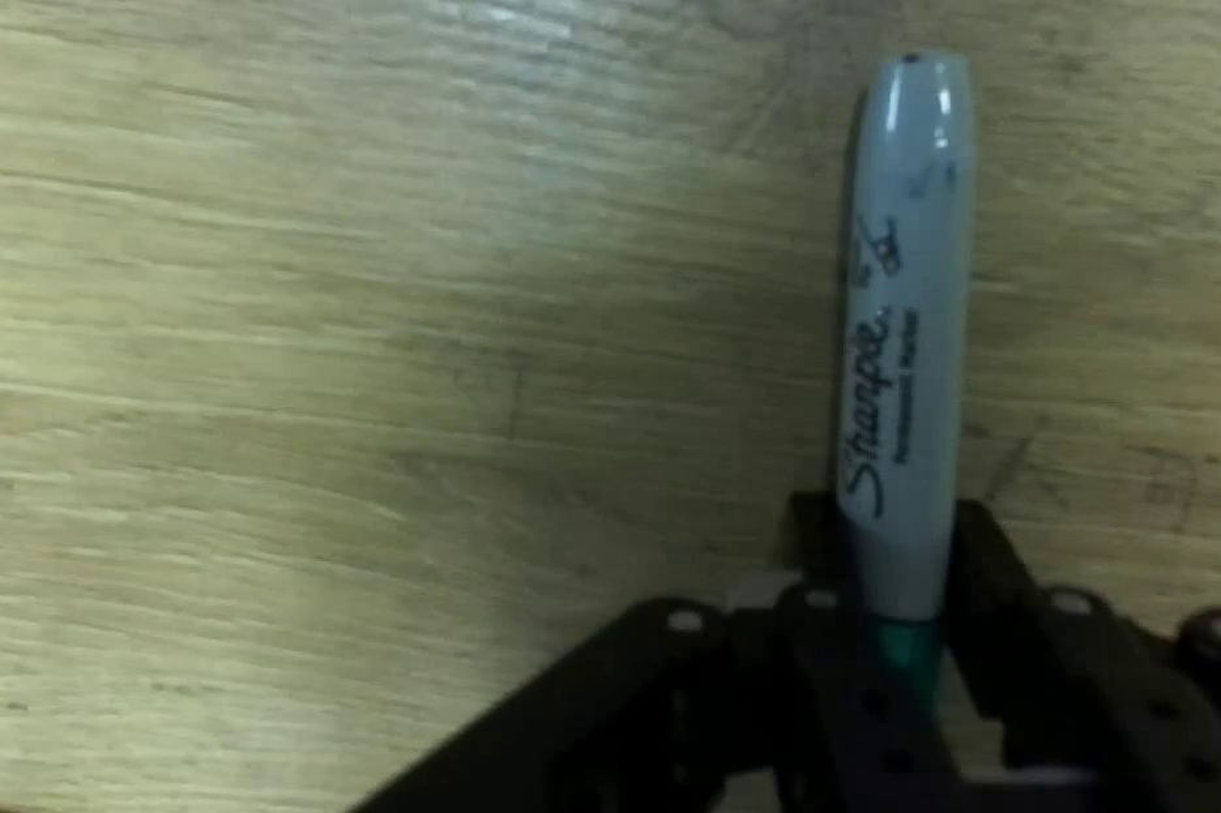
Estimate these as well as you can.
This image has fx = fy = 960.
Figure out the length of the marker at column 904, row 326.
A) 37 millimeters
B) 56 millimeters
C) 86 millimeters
C
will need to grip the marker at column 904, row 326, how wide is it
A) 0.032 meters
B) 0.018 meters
B
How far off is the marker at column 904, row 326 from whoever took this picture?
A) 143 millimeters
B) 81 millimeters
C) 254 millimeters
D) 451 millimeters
A
